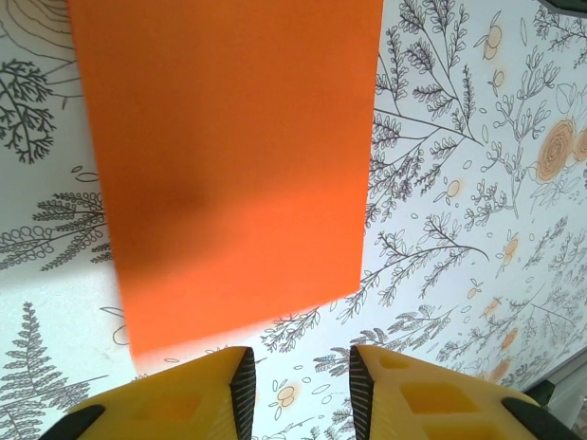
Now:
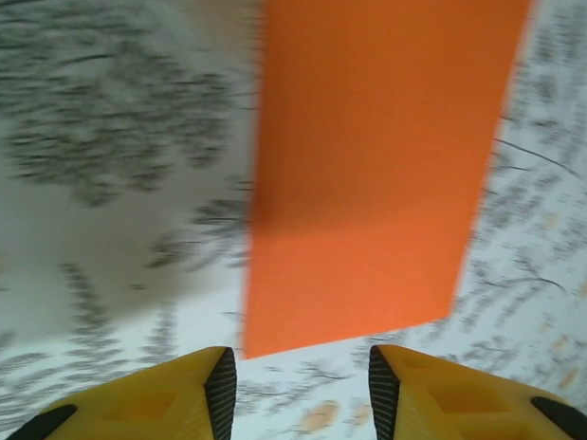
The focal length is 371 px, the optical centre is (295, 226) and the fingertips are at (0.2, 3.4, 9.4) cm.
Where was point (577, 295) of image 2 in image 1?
[502, 258]
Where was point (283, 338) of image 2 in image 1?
[173, 328]
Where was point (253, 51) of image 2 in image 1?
[61, 33]
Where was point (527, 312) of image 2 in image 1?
[450, 279]
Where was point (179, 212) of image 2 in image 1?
[17, 210]
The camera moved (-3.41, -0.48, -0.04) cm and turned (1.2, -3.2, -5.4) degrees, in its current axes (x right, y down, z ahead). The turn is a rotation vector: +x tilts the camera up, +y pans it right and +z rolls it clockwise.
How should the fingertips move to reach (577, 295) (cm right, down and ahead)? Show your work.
Match in image 1: (502, 258)
Lens distortion: small
Corrected for the turn = (502, 258) rotated by (-1.2, 3.2, 5.4) degrees = (526, 288)
Disparity in x = 526 - 577 = -51 px
Pixels from centre = 526 - 295 = 231 px
Depth = (focal length · move right - pixels from centre · move ahead) / disparity = (371 · (-3.41) - 231 · (-0.04)) / (-51) = (-1265.11 - (-9.24)) / (-51) = -1255.87 / (-51) = 24.6 cm
Right of the camera ≈ 19.0 cm
Down from the camera ≈ 4.7 cm
Offset = (right, down, depth) - fingertips = (19.0, 4.7, 24.6) - (0.2, 3.4, 9.4) = (18.8, 1.3, 15.2) cm
Between the fingers? no
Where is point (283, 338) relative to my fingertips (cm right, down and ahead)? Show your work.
Match in image 1: (173, 328)
Lens distortion: small
Corrected for the turn = (173, 328) rotated by (-1.2, 3.2, 5.4) degrees = (186, 324)
Disparity in x = 186 - 283 = -97 px
Pixels from centre = 186 - 295 = -109 px
Depth = (focal length · move right - pixels from centre · move ahead) / disparity = (371 · (-3.41) - (-109) · (-0.04)) / (-97) = (-1265.11 - 4.36) / (-97) = -1269.47 / (-97) = 13.1 cm
Right of the camera = (x - centre x) · depth / focal length = (283 - 295) · 13.1 / 371 = -0.4 cm
Down from the camera = (y - centre y) · depth / focal length = (338 - 226) · 13.1 / 371 = 4.0 cm
Offset = (right, down, depth) - fingertips = (-0.4, 4.0, 13.1) - (0.2, 3.4, 9.4) = (-0.6, 0.6, 3.7) cm
Between the fingers? no
